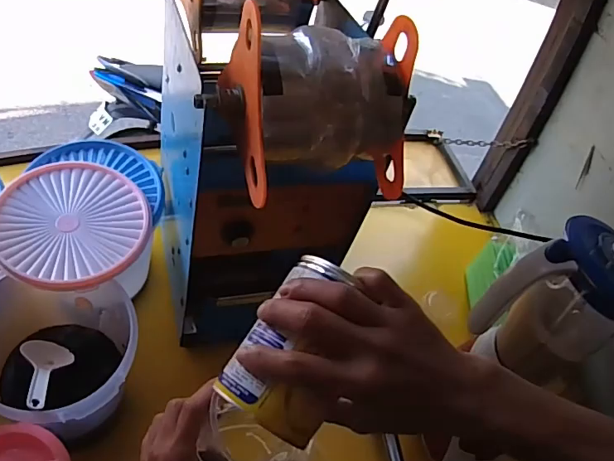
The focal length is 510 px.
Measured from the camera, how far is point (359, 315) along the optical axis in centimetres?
27.8

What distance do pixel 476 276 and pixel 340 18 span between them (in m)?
0.564

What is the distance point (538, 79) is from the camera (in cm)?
94.9

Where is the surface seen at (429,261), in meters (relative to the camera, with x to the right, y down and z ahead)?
(0.259, 0.058, 1.051)

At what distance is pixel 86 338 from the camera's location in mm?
637

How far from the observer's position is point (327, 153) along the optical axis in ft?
1.390

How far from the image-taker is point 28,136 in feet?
9.130

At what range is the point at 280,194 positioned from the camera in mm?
552

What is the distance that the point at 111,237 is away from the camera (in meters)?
0.596

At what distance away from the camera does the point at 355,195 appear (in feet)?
1.882

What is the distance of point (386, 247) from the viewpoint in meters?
1.017

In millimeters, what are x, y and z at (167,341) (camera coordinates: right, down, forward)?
(-202, 162, 716)

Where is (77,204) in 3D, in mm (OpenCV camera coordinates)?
(-294, -39, 618)
